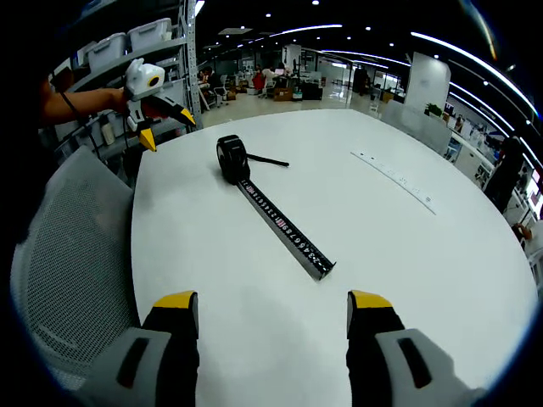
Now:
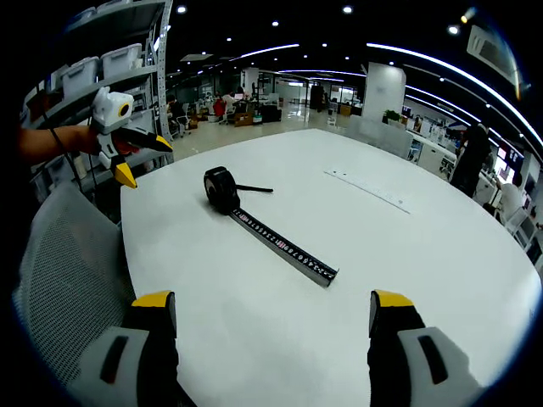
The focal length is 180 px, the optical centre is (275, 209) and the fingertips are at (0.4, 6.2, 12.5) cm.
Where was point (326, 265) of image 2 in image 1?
[323, 255]
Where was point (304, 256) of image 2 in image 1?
[301, 240]
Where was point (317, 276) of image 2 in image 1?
[310, 266]
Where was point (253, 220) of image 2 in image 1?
[258, 192]
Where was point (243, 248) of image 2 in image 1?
[244, 221]
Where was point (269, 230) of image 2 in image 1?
[272, 205]
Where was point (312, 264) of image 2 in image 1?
[308, 250]
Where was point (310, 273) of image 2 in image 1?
[304, 261]
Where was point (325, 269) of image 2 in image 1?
[321, 259]
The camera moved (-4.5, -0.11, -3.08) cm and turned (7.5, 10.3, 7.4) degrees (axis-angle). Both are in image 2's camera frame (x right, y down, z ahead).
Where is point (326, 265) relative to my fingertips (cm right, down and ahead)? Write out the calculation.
Match in image 1: (323, 255)
Lens distortion: small
Without the rotation = (323, 255) rotated by (-7.5, -10.3, -7.4) degrees = (298, 274)
Disparity in x = 298 - 326 = -28 px
Pixels from centre = 298 - 275 = 23 px
Depth = (focal length * move right - pixels from centre * move ahead) / disparity = (180 * (-4.5) - 23 * (-3.08)) / (-28) = (-810 - (-70.84)) / (-28) = -739.16 / (-28) = 26.4 cm
Right of the camera: about 8.0 cm
Down from the camera: about 8.9 cm
Offset = (right, down, depth) - fingertips = (8.0, 8.9, 26.4) - (0.4, 6.2, 12.5) = (7.6, 2.7, 13.9) cm
If I closed now, would that point be between the fingertips? no
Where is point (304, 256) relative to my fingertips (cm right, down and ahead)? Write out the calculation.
Match in image 1: (301, 240)
Lens distortion: small
Without the rotation = (301, 240) rotated by (-7.5, -10.3, -7.4) degrees = (274, 263)
Disparity in x = 274 - 304 = -30 px
Pixels from centre = 274 - 275 = -1 px
Depth = (focal length * move right - pixels from centre * move ahead) / disparity = (180 * (-4.5) - (-1) * (-3.08)) / (-30) = (-810 - 3.08) / (-30) = -813.08 / (-30) = 27.1 cm
Right of the camera: about 4.5 cm
Down from the camera: about 7.4 cm
Offset = (right, down, depth) - fingertips = (4.5, 7.4, 27.1) - (0.4, 6.2, 12.5) = (4.1, 1.2, 14.6) cm
If I closed now, would that point be between the fingertips? no
